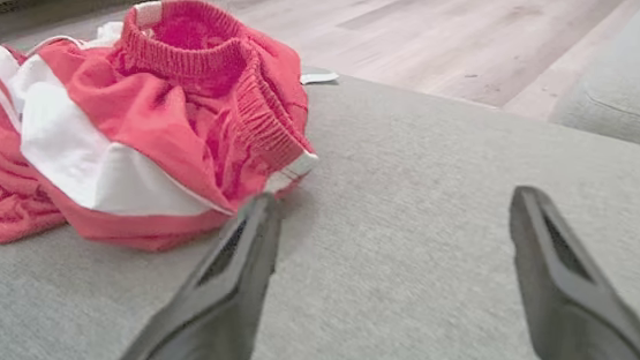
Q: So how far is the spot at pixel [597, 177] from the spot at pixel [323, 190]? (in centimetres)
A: 16.3 centimetres
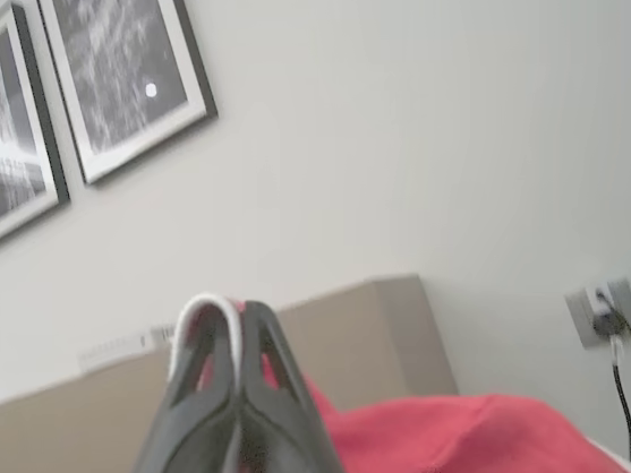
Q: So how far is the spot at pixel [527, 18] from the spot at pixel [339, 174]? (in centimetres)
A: 41.4 centimetres
